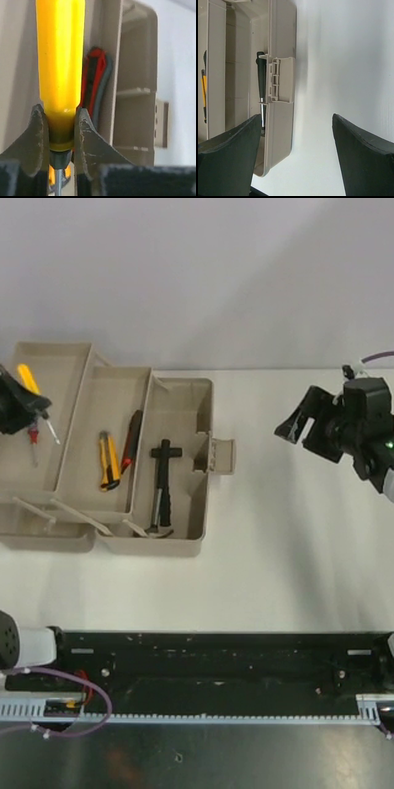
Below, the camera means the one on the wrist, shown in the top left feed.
From where this photo was taken, how far away is the yellow screwdriver near (60, 44)? A rough figure will do. Spell it out.
Answer:
Ten centimetres.
From where this photo was taken, how far away is the point at (72, 110)? A rough figure will do. Spell it out.
Answer:
Twelve centimetres.
From where this photo was taken, how far away is the point at (87, 45)? A rough figure will do. Spell it out.
Answer:
Thirty-eight centimetres.
From where this photo was taken, how far away is the point at (180, 117)? A rough figure will do. Spell it out.
Answer:
Sixty-seven centimetres.
